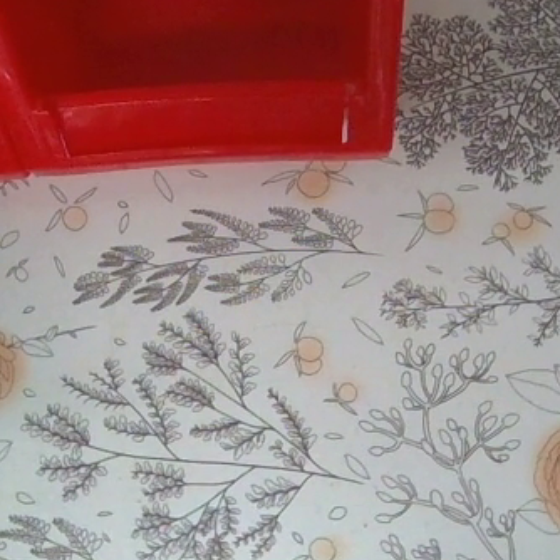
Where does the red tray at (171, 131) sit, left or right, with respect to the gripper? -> Left!
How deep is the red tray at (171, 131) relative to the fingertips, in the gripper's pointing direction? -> 13.0 cm.
